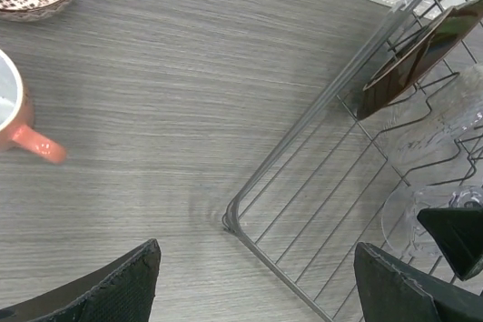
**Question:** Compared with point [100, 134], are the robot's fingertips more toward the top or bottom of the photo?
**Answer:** bottom

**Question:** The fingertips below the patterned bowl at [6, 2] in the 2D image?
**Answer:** yes

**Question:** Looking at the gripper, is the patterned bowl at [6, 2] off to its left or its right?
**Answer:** left

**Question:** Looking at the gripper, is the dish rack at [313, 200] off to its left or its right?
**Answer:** right

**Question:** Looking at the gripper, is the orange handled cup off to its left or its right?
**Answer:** left

